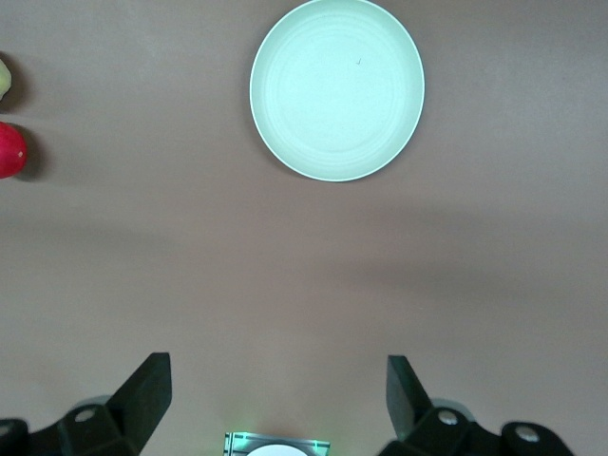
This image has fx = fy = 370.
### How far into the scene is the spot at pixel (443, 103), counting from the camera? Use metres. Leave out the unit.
0.499

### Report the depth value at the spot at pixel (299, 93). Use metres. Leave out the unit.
0.489

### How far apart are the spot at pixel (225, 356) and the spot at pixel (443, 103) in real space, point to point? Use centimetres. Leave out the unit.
52.1

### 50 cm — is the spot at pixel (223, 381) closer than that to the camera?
no

